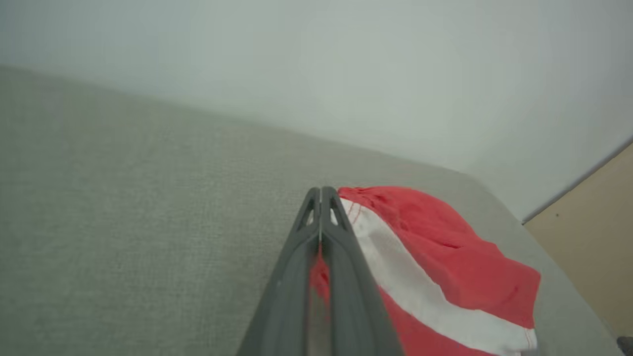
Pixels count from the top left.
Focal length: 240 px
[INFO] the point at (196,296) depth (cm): 17
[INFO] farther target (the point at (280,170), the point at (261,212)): point at (280,170)
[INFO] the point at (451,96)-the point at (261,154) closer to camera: point at (261,154)
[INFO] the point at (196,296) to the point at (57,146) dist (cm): 20
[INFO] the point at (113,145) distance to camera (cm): 24
